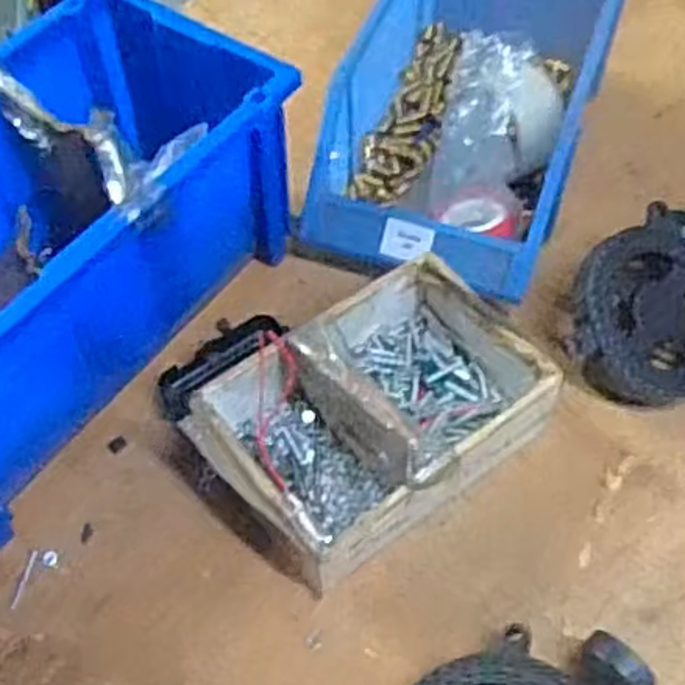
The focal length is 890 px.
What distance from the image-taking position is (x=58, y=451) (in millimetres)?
663

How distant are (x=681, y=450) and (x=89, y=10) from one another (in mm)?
568

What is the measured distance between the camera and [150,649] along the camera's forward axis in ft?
1.921

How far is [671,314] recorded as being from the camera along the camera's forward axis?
27.02 inches

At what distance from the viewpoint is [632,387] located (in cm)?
65.6

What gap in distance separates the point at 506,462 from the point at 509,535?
0.184 ft

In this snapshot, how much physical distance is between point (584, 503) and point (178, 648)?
30.2cm

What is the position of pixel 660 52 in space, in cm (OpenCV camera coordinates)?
(32.4, -29.3, 92.1)

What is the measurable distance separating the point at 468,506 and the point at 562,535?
0.068 m

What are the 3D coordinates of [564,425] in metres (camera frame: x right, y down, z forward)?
(0.168, 0.064, 0.674)

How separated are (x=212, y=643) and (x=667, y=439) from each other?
0.366 m

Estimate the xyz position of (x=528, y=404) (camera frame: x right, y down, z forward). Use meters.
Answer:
(0.129, 0.044, 0.617)

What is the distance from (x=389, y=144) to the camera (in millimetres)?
829

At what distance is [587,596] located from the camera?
60.4 centimetres

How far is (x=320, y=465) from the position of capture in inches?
25.61

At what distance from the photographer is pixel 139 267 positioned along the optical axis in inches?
25.35

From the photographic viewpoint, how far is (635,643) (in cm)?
58.8

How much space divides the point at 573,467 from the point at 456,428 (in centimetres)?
9.1
